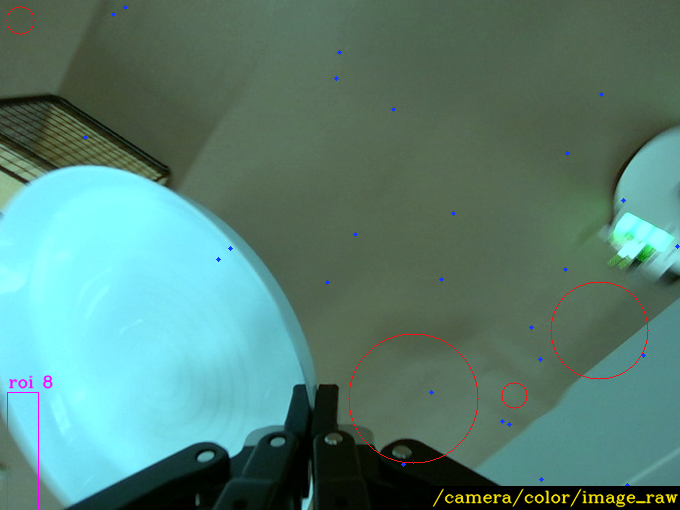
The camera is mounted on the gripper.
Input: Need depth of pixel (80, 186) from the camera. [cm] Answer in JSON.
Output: {"value_cm": 13.4}
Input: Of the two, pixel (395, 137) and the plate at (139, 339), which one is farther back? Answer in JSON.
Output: {"value": "pixel (395, 137)"}
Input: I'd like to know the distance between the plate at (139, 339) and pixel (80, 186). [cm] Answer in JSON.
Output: {"value_cm": 5.9}
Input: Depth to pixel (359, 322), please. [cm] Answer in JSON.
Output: {"value_cm": 65.3}
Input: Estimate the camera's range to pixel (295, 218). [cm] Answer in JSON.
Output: {"value_cm": 57.3}
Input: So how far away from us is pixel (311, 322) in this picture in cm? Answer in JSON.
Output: {"value_cm": 65.1}
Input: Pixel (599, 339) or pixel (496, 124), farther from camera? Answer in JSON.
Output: {"value": "pixel (599, 339)"}
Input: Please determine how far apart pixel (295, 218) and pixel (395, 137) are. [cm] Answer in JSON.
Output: {"value_cm": 17.2}
